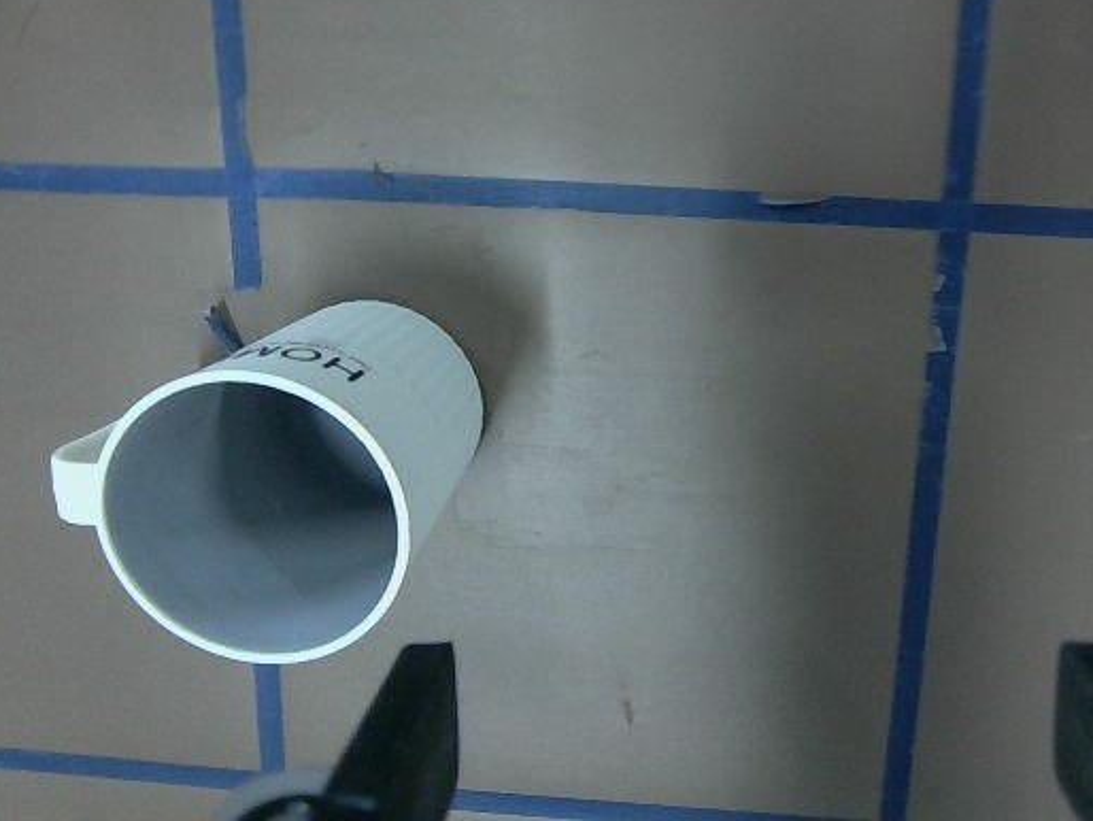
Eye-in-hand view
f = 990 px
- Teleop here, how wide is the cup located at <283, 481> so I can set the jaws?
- 7.8 centimeters or so.
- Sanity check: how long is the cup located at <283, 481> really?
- 11.8 centimeters end to end.
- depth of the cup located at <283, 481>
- Roughly 33.6 centimeters from the viewpoint.
